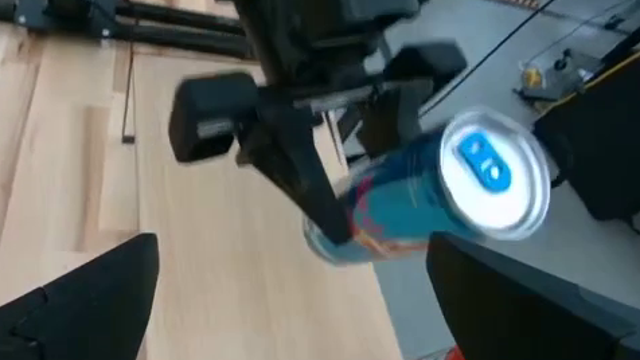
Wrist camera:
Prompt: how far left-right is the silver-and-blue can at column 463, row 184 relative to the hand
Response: Maybe 2.7 inches right.

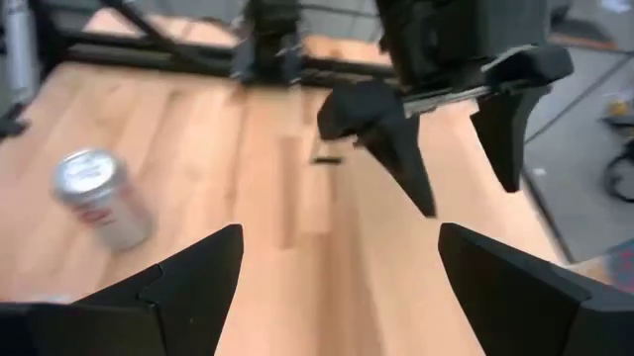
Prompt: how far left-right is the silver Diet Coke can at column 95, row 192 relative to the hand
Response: Maybe 8.5 inches left.

